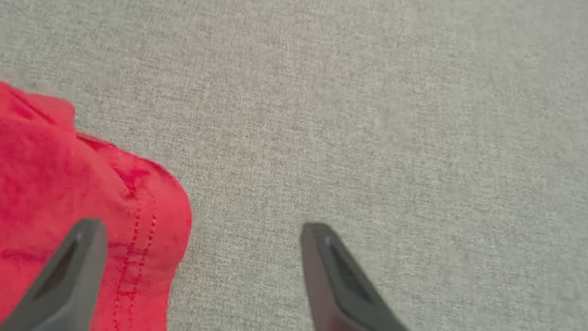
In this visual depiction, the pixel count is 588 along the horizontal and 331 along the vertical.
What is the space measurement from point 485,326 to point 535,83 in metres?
0.142

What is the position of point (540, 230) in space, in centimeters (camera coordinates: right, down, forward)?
(10.1, 2.8, 23.1)

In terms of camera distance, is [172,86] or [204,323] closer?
[204,323]

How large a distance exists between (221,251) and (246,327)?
2.7 cm

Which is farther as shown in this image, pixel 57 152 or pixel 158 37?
pixel 158 37

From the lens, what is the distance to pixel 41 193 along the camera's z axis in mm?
138

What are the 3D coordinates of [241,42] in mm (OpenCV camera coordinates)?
(-24, -56, 226)

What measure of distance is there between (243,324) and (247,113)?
3.40 inches

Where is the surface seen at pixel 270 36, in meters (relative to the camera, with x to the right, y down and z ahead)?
(-0.012, -0.060, 0.235)

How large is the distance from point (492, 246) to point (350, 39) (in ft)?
0.369

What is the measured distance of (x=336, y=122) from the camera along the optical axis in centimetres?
22.1

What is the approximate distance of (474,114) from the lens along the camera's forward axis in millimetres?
253

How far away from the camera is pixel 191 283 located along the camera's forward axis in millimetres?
163

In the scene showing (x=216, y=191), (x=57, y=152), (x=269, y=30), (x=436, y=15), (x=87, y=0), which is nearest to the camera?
(x=57, y=152)

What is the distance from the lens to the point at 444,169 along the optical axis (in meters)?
0.229

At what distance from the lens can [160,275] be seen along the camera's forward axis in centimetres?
15.1

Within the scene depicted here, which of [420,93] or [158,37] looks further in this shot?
[420,93]

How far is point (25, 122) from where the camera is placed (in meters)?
0.143

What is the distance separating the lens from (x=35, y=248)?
0.434 ft

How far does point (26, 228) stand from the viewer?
0.441 feet

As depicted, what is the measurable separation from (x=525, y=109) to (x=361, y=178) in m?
0.107

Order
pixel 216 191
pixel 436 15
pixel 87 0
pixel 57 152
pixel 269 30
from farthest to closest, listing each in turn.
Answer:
pixel 436 15 → pixel 269 30 → pixel 87 0 → pixel 216 191 → pixel 57 152

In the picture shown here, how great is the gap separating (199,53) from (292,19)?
54 mm
